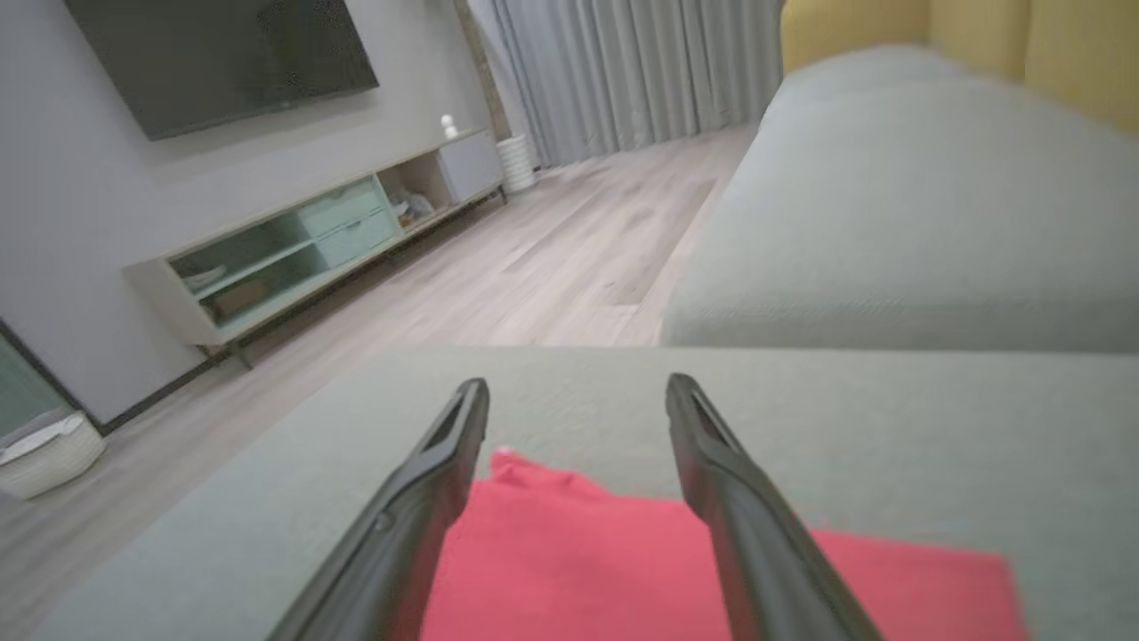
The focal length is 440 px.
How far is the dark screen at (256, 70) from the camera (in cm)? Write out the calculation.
Real size ≈ 116.6 cm
Endpoints: (105, 70), (372, 70)
Apparent size = 372 - 105 = 267 px
Depth = focal length * real size / apparent size = 440 * 116.6 / 267 = 192.1 cm
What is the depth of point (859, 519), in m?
0.188
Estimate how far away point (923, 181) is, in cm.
50.7
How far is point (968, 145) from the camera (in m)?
0.565
